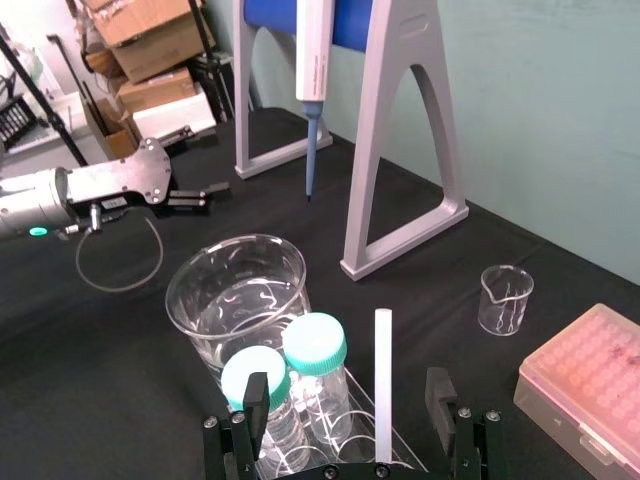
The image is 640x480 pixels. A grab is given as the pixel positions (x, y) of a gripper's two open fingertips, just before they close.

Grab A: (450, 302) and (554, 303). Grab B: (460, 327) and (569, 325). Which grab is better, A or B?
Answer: A

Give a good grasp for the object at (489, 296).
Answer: [[465, 296], [539, 315]]

